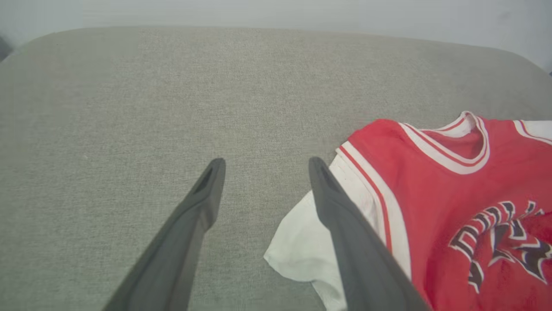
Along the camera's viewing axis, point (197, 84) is 26.4 centimetres out.
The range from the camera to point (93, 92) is 24.4 centimetres.
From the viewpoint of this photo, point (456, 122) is 27.0 centimetres away.
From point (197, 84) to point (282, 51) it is 14.4 centimetres.
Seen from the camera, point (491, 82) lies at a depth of 35.8 centimetres.
